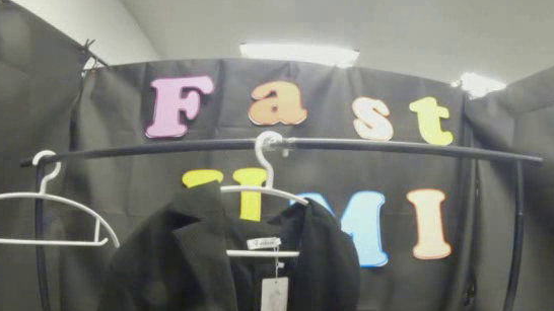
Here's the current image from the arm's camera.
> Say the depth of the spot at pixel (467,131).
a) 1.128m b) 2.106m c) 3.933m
a) 1.128m
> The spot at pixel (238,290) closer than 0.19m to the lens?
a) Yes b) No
b) No
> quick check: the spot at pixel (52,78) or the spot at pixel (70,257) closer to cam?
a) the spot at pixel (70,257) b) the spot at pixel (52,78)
a) the spot at pixel (70,257)
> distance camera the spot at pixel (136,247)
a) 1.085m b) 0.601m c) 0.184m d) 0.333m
d) 0.333m
